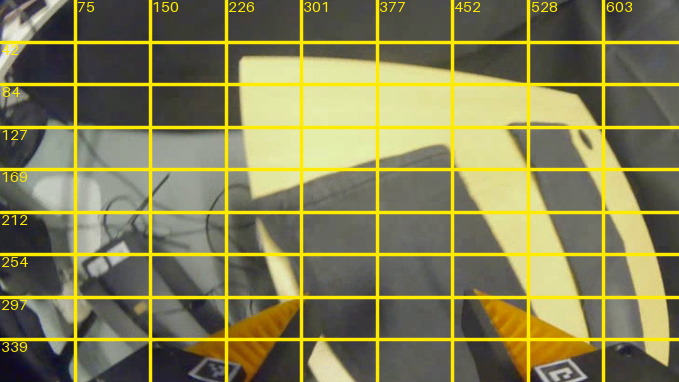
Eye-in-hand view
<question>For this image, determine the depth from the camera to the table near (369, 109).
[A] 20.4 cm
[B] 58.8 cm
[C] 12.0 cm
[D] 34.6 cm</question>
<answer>D</answer>
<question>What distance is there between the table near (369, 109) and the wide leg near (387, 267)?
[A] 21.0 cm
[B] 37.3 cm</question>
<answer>A</answer>
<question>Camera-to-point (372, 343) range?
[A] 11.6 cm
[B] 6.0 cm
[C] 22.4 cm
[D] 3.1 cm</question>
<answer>C</answer>
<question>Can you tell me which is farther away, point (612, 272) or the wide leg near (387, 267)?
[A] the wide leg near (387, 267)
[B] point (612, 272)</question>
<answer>B</answer>
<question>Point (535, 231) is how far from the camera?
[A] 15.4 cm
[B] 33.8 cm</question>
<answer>B</answer>
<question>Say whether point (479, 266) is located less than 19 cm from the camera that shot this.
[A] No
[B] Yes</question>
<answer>A</answer>
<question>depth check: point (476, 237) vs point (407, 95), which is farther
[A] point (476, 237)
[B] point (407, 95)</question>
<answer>B</answer>
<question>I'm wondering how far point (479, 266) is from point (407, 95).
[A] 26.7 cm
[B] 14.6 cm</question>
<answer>A</answer>
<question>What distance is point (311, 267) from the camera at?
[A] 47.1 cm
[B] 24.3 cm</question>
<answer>B</answer>
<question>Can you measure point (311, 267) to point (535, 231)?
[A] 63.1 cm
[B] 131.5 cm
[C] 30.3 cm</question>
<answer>C</answer>
